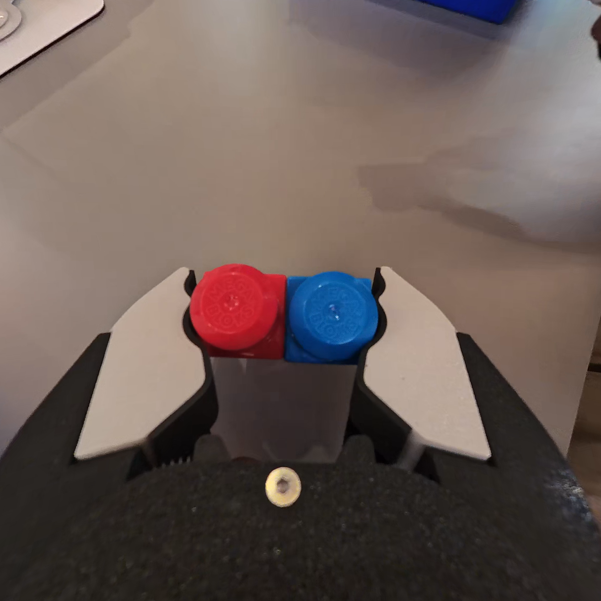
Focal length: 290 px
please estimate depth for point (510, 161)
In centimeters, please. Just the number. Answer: 23.0
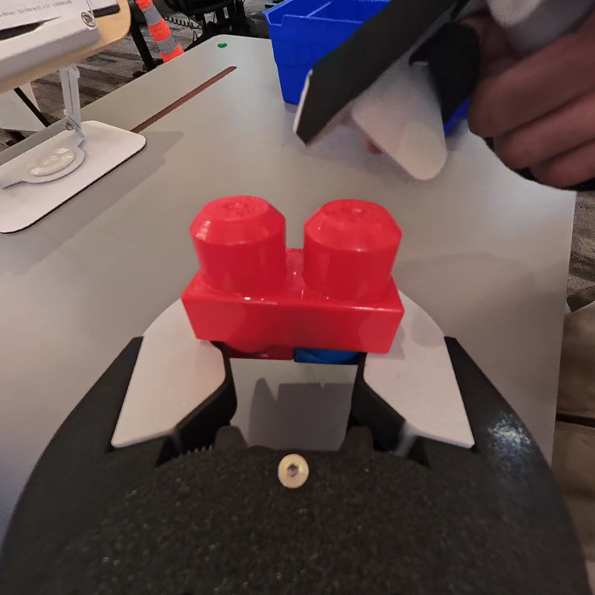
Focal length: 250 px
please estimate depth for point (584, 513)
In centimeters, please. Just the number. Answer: 16.7
